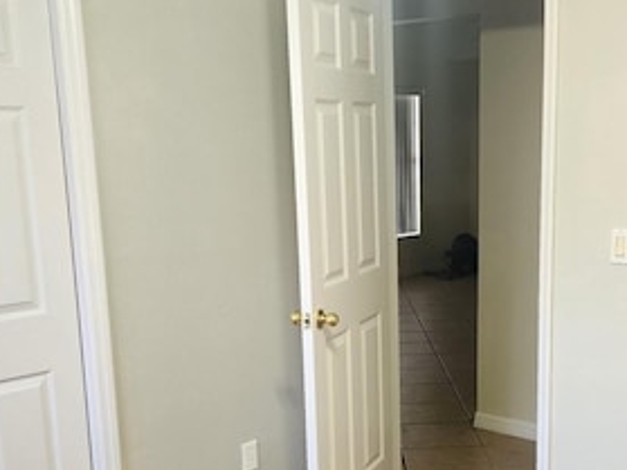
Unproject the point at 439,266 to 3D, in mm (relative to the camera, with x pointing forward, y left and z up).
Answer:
(9625, -1375, -342)

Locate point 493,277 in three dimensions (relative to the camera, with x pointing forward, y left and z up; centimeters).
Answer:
(430, -88, -21)

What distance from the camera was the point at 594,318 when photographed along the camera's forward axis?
9.11 feet

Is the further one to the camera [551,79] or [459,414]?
[459,414]

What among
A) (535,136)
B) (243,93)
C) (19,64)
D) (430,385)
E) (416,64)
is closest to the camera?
(19,64)

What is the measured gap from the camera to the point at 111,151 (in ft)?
9.14

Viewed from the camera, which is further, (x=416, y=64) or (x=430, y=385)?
(x=416, y=64)

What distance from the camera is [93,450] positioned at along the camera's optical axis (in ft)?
9.10

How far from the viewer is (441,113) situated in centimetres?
915

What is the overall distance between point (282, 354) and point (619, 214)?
1.32 m

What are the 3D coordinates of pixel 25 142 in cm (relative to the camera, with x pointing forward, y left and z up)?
(262, 78, 24)

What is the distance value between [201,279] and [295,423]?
72cm

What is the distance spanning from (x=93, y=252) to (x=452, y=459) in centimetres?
204

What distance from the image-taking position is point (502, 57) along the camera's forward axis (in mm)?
4153

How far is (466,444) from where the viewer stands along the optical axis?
4.18 meters

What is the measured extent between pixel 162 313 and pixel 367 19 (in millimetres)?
1237

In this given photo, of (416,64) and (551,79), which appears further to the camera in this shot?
(416,64)

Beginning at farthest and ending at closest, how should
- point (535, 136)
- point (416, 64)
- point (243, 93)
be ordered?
point (416, 64), point (535, 136), point (243, 93)

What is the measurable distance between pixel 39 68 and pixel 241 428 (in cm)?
134

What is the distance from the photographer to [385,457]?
343 centimetres

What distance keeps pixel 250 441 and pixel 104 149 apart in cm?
114

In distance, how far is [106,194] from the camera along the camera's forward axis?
9.09 feet

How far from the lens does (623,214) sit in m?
2.68
